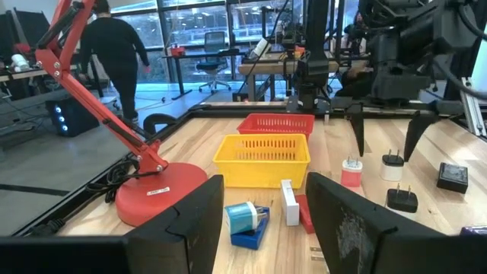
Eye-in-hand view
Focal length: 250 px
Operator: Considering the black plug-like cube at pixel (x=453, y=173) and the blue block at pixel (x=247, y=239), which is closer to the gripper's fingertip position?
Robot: blue block
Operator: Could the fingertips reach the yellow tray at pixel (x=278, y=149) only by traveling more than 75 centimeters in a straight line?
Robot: No.
